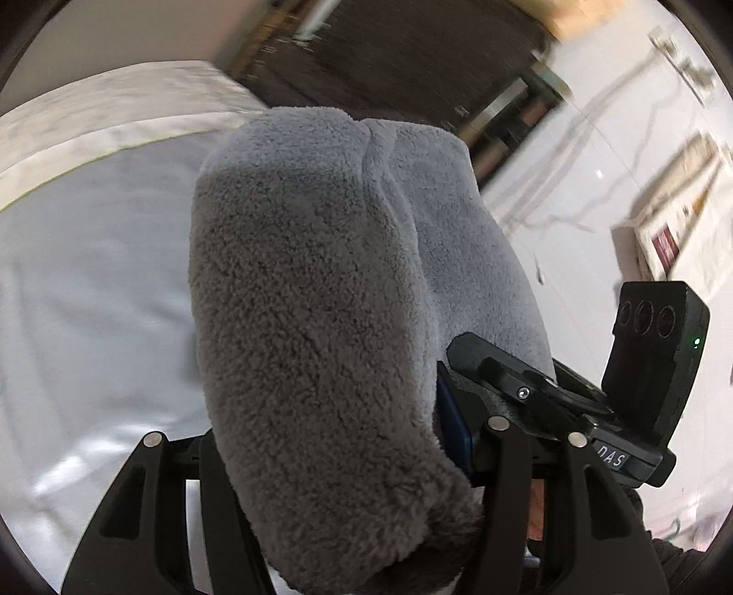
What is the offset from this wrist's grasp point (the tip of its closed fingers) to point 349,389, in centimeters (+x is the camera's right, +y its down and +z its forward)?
(-0.3, -1.2, -5.9)

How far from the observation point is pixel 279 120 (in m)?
0.093

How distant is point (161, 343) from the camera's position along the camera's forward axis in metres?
0.160

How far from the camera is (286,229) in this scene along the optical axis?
3.39 inches

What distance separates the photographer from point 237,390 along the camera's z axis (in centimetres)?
6.5

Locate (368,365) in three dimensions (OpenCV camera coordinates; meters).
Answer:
(0.001, 0.018, 0.077)

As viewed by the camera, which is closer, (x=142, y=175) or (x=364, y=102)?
(x=142, y=175)

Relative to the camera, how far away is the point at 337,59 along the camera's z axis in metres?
0.441

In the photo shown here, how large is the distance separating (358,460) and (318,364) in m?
0.027

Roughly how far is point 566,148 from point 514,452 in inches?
22.90

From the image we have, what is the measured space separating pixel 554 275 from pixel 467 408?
1.824ft

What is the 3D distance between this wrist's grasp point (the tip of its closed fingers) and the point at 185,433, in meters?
0.126

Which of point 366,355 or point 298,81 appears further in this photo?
point 298,81

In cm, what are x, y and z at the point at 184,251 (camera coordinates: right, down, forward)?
(-15.4, -4.2, 20.6)

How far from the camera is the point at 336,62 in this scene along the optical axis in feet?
1.462

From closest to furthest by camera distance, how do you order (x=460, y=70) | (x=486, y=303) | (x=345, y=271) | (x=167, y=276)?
(x=345, y=271) < (x=486, y=303) < (x=167, y=276) < (x=460, y=70)

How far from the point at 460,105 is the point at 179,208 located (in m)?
0.447

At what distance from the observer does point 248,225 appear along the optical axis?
0.082 meters

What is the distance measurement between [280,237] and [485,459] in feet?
0.308

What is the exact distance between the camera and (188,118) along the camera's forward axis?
0.306 meters

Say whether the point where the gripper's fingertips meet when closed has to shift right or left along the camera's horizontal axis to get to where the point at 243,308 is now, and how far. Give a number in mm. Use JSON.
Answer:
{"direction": "left", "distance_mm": 33}

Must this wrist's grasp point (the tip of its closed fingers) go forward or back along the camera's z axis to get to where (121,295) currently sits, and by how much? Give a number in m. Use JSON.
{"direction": "forward", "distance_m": 0.024}

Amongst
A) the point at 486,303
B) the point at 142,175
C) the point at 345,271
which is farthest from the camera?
the point at 142,175

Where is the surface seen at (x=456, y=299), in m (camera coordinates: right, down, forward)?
(0.044, -0.001, 0.130)

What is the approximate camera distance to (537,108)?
0.285m

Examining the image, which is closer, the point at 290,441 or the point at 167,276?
the point at 290,441

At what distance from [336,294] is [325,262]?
1.1cm
